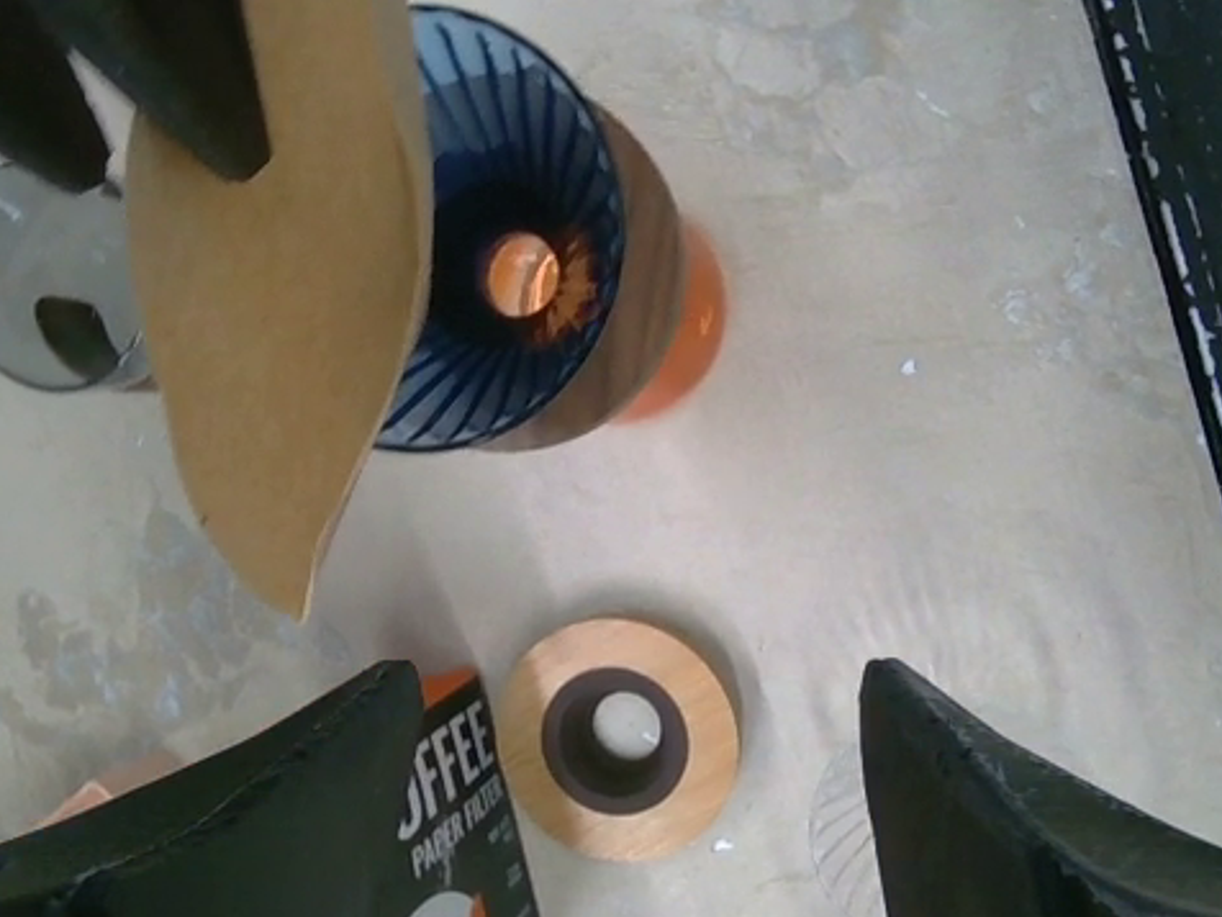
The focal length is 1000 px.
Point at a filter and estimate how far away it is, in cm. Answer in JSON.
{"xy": [283, 281], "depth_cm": 16.2}
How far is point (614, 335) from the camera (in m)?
0.24
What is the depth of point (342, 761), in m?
0.11
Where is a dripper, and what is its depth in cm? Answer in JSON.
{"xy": [504, 232], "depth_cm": 28.5}
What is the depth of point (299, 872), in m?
0.10
